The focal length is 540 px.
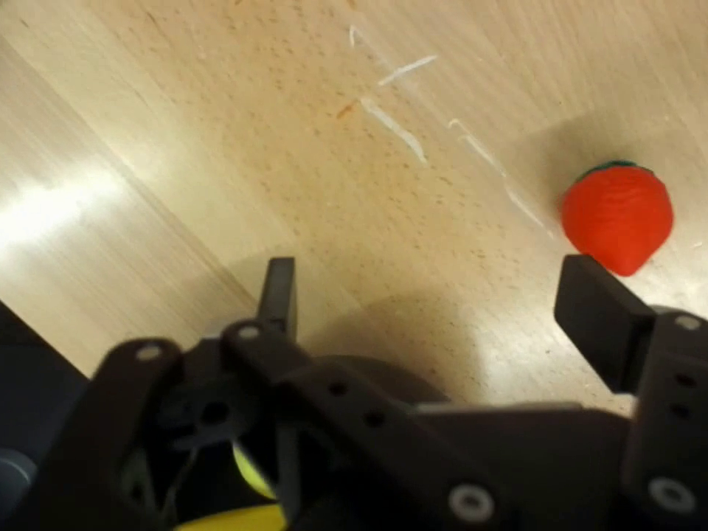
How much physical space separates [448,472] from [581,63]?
223 mm

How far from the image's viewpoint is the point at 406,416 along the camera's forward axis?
8.2 cm

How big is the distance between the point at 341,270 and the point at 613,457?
211mm

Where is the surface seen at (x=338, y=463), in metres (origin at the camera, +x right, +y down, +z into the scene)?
(-0.002, 0.029, 0.080)

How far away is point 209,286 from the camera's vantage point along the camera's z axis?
0.994 ft

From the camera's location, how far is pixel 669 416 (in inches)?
3.26

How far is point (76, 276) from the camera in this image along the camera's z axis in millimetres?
314

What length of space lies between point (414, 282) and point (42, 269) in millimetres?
217

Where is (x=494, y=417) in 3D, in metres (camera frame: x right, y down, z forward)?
(0.024, 0.026, 0.092)

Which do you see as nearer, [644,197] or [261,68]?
[644,197]

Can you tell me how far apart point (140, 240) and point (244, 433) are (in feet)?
0.720

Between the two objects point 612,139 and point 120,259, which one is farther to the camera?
point 120,259

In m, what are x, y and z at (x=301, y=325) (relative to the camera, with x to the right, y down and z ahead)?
(-0.030, 0.034, 0.301)

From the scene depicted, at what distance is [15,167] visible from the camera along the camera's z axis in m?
0.301

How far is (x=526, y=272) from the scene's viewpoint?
0.892 ft

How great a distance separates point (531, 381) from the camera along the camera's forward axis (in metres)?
0.290

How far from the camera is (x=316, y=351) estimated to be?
30.5 centimetres

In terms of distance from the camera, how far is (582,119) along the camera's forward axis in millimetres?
246

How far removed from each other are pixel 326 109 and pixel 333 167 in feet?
0.091
